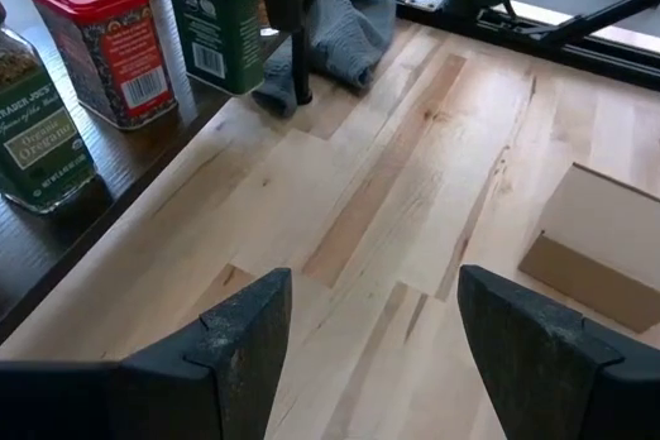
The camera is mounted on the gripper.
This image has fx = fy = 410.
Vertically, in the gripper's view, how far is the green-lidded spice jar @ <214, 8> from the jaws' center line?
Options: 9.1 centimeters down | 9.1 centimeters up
9.1 centimeters up
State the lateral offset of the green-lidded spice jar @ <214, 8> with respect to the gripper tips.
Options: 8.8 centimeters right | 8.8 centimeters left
8.8 centimeters left
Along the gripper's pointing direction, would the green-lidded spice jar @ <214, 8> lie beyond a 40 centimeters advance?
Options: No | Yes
No
